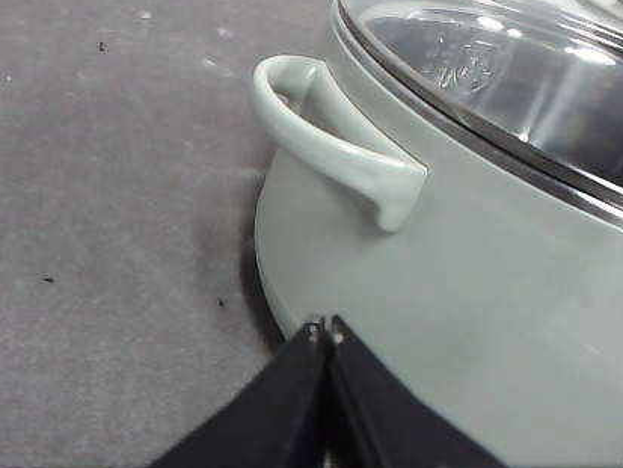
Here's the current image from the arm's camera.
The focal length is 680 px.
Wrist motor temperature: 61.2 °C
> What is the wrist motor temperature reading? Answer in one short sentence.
The wrist motor temperature reads 61.2 °C.
> Judge whether the point at (x=11, y=193) lies more than 80 centimetres away from the camera.
no
> How far is the point at (x=36, y=67) located from the steamer located at (x=512, y=304)? Roughly is fine. Write numbers in words.
thirty-five centimetres
> Which sits in front relative to the camera, the point at (x=128, y=230) or the steamer located at (x=512, y=304)?
the steamer located at (x=512, y=304)
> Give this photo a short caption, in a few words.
Pale green pot on a grey surface
> How much larger is the depth of the point at (x=248, y=184) than that of the point at (x=82, y=423)? Roughly is fine. Write numbers in words.
fifteen centimetres
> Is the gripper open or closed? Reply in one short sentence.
The gripper looks closed, with its dark fingertips together.
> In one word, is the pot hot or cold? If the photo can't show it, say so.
Unknown
